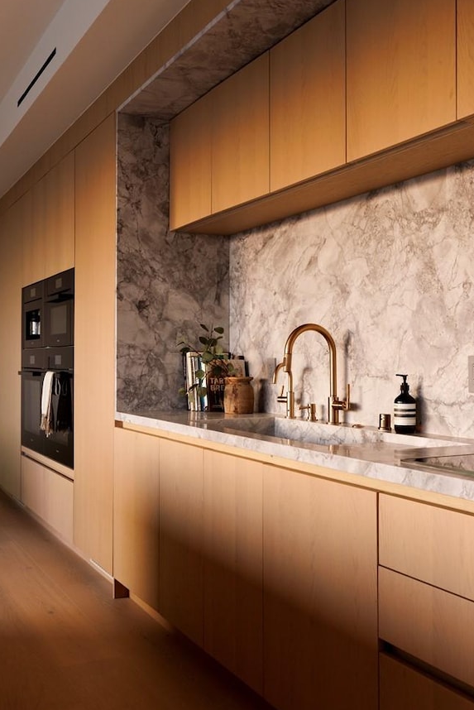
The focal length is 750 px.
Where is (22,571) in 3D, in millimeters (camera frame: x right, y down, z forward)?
(-1115, 1126, 3952)

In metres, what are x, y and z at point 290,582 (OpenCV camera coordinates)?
(0.15, 0.63, 2.09)

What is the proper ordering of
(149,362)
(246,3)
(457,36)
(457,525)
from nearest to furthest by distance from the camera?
(457,525), (457,36), (246,3), (149,362)

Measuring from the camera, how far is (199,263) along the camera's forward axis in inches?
146

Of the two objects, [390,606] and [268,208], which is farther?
[268,208]

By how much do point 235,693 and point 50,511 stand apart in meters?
2.47

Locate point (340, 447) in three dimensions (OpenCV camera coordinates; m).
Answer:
(0.28, 0.25, 2.04)

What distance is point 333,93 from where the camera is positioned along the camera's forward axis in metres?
2.29

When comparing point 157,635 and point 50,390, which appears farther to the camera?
point 50,390

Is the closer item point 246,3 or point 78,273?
point 246,3

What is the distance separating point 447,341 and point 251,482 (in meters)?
0.75

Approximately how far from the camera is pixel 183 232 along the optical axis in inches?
144

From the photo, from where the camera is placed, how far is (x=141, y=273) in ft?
11.8

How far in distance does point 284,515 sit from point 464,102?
3.91ft

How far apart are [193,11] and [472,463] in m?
1.94

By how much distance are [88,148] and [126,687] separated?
2.68m

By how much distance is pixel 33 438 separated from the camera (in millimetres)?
5166

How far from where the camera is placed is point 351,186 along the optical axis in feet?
8.61

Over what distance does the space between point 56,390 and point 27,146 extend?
5.23 ft

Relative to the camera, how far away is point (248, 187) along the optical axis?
284 centimetres

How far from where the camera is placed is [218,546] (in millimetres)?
2524

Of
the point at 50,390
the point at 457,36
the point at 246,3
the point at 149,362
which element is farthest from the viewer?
the point at 50,390

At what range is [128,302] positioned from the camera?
3.55 meters
